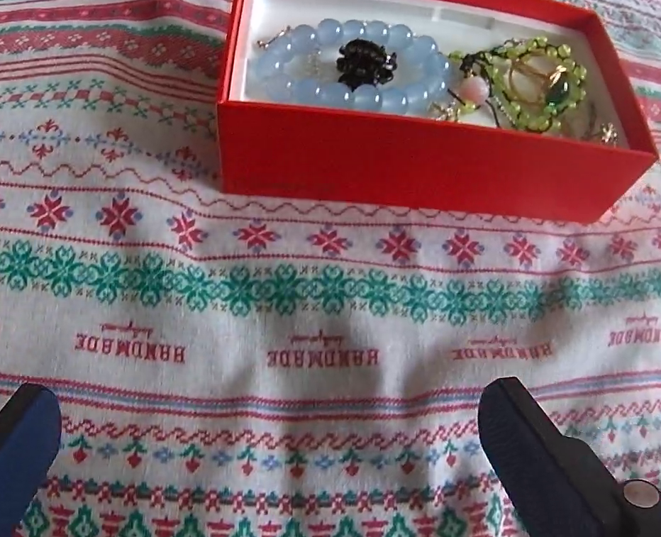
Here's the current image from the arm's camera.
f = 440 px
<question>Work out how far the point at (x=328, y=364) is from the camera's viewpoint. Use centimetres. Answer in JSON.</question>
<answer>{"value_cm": 18.8}</answer>
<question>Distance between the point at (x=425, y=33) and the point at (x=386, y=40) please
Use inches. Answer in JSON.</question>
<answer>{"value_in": 1.0}</answer>
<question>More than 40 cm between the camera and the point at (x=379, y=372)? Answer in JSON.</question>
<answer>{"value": false}</answer>
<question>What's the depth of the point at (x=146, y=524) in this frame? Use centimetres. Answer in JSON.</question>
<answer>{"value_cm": 14.8}</answer>
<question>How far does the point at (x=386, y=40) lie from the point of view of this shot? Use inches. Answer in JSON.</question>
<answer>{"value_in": 8.1}</answer>
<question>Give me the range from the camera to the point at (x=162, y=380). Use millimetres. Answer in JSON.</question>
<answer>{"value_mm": 173}</answer>
